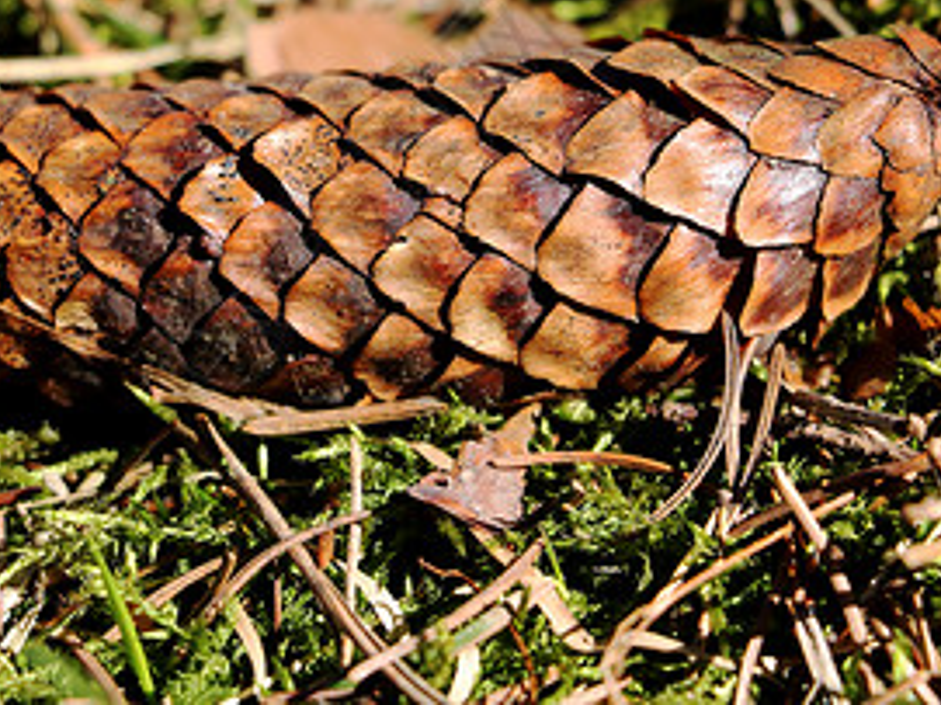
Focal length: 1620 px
Say the depth of the fallen leaf at (484, 477). Use cm. 15.2
Estimate the distance that separates the fallen leaf at (484, 477) and the brown pine cone at (362, 220). Use cm. 2.7
How far is the brown pine cone at (362, 220) from where the picture was taken? Use cm. 14.9
Kindly provide the distance between the spot at (630, 369) and the spot at (78, 446). Use cm. 5.8
How far from the camera would you say the spot at (894, 317) is? Use cm. 16.5
Find the distance between the spot at (894, 317) and the spot at (414, 446). Use cm. 5.2
